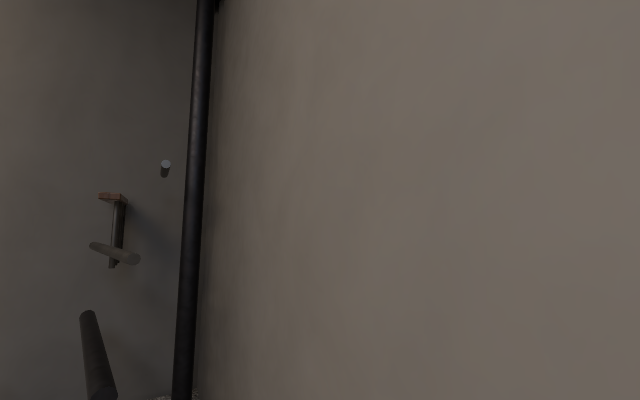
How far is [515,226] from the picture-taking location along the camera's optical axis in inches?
9.96

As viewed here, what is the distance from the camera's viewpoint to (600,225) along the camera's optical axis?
0.205m

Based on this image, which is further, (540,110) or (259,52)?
(259,52)

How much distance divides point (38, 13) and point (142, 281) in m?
1.461

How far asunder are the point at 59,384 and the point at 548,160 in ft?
6.821

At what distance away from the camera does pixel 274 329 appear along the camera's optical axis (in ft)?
2.356

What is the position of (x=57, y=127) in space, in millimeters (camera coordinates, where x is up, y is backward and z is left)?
(366, -1471, 1326)

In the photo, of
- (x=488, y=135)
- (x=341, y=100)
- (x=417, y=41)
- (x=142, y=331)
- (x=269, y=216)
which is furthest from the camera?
(x=142, y=331)

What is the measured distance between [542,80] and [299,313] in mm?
544

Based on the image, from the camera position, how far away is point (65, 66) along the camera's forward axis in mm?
1503

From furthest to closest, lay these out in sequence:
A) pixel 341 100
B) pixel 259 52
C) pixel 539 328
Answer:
pixel 259 52, pixel 341 100, pixel 539 328

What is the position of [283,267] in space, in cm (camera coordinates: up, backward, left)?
(-16.1, -69.4, 8.7)

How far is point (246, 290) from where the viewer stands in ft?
3.114

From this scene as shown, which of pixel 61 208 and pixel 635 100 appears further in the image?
pixel 61 208

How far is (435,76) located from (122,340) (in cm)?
190.5

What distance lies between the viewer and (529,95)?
250 mm

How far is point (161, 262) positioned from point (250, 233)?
3.296 feet

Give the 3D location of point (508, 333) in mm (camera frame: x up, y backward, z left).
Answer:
(-116, -252, -163)

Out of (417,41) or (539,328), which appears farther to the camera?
(417,41)

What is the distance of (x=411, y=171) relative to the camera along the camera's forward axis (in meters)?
0.361

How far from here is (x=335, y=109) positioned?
1.741 feet

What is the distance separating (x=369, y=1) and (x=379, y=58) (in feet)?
0.361

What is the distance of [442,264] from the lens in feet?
1.030
